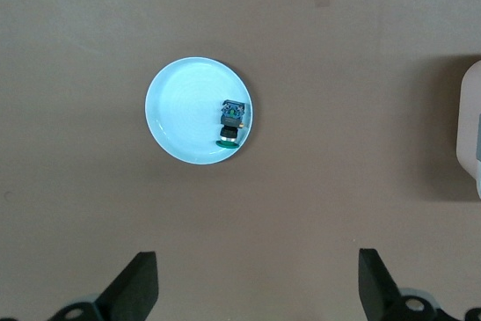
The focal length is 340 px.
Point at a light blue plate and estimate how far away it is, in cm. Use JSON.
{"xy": [187, 92], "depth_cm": 58.7}
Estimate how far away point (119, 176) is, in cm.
63.0
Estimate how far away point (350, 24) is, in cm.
55.0
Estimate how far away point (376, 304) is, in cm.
12.0
